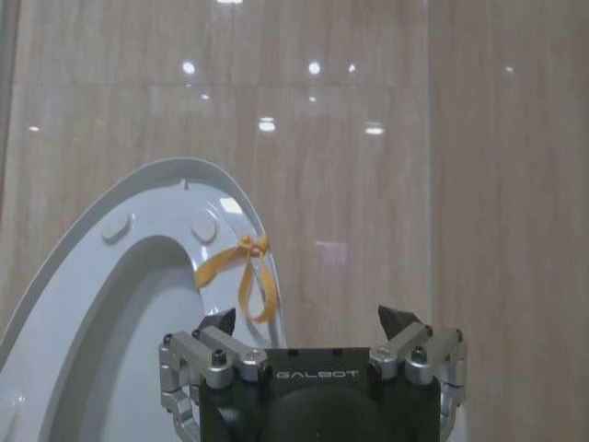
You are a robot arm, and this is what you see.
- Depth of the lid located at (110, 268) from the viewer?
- 16.0 inches.
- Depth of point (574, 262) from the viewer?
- 11.4 inches.
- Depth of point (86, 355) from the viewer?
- 15.4 inches.
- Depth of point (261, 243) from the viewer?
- 15.1 inches.
